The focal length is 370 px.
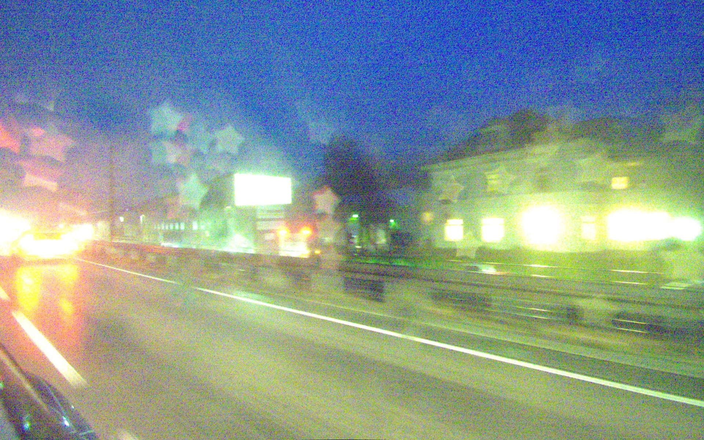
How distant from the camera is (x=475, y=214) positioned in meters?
34.2

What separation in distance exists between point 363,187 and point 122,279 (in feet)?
126

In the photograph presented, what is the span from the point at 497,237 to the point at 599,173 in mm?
9738

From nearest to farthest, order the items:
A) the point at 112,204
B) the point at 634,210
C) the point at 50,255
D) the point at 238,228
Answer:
the point at 50,255
the point at 634,210
the point at 112,204
the point at 238,228

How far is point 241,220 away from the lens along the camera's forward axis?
57316 millimetres

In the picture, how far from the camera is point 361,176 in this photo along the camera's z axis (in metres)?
48.0

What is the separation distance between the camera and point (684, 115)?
968 inches

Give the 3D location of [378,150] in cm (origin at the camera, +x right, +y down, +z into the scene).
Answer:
(490, -1010, 5602)

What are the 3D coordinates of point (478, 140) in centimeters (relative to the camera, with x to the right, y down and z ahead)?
(1308, -751, 3619)

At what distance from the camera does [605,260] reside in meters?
24.9

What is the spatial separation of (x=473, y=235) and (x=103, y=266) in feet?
96.6

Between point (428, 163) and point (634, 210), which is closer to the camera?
point (634, 210)

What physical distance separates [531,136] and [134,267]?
30.1m

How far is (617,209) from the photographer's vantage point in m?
30.4

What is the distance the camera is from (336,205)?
5529 cm

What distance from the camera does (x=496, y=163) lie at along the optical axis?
32.2 meters

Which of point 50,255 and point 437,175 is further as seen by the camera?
point 437,175

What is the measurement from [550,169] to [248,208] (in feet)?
134

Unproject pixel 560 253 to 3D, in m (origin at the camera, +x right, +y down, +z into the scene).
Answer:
(15.56, 2.44, 26.58)

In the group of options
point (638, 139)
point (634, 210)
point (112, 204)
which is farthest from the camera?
point (112, 204)

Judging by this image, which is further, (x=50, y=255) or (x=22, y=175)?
(x=50, y=255)

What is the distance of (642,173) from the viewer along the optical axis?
2905 cm

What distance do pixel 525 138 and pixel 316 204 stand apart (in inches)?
1095
